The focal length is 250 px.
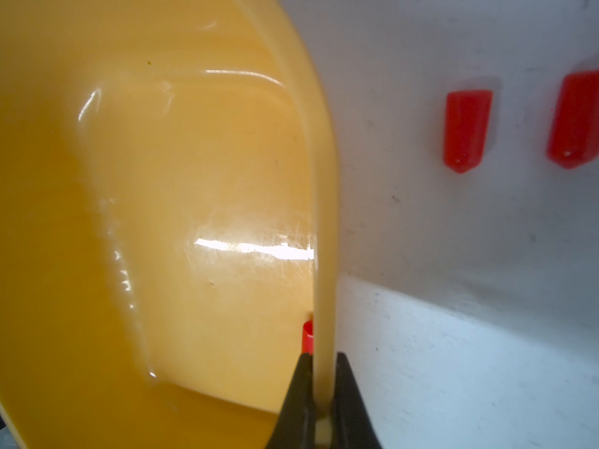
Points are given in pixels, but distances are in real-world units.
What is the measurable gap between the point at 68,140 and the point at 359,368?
195 millimetres

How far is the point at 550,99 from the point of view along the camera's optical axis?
72mm

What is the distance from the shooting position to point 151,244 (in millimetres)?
159

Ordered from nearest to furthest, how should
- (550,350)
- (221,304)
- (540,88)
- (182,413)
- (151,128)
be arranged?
(540,88) < (550,350) < (151,128) < (221,304) < (182,413)

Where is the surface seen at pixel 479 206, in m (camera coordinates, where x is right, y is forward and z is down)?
(0.067, 0.089, -0.006)

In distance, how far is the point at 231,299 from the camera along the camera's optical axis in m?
0.150

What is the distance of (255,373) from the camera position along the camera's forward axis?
16.3 cm

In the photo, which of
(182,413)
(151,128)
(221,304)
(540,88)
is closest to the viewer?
(540,88)

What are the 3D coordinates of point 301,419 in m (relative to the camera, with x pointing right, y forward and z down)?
(0.001, 0.065, 0.047)

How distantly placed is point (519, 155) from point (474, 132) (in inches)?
0.68

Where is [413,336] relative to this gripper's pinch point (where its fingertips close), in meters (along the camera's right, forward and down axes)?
(0.048, 0.023, 0.000)

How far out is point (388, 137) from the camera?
96mm

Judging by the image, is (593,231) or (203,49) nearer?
(593,231)

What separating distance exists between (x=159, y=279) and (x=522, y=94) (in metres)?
0.196

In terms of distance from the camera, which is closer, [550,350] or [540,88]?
[540,88]

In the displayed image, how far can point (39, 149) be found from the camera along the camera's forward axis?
13.5cm

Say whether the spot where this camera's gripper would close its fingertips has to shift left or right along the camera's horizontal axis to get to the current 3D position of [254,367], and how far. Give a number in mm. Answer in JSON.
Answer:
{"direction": "left", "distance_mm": 35}

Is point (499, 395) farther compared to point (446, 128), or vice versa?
point (499, 395)

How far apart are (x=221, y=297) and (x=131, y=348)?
88 millimetres

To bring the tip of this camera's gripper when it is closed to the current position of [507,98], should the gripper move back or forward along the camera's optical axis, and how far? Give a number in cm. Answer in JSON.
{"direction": "back", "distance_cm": 1.8}

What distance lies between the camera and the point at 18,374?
14.3cm

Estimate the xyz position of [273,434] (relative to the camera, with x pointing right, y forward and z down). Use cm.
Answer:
(-0.6, 6.2, 4.8)

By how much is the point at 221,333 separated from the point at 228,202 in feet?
0.270

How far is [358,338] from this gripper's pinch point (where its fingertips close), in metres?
0.045

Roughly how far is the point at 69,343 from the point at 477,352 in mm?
222

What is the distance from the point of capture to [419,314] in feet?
0.371

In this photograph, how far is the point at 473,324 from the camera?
0.339ft
